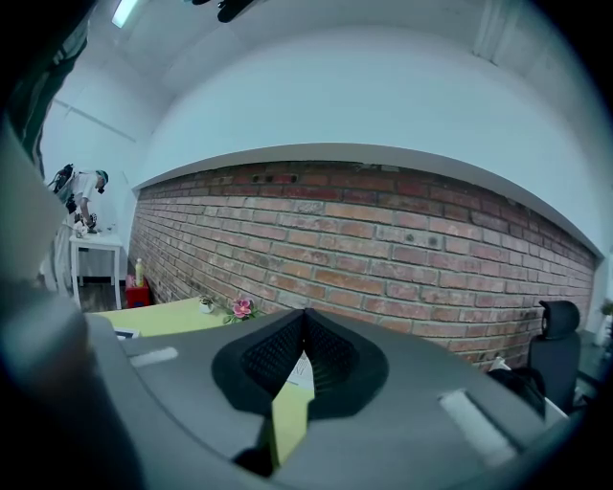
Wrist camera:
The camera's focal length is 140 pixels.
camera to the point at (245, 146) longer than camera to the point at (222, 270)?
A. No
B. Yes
A
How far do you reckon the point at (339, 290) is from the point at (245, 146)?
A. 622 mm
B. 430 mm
A
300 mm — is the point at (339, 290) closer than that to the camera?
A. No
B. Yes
A
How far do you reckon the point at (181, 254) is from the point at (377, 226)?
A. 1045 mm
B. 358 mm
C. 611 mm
A
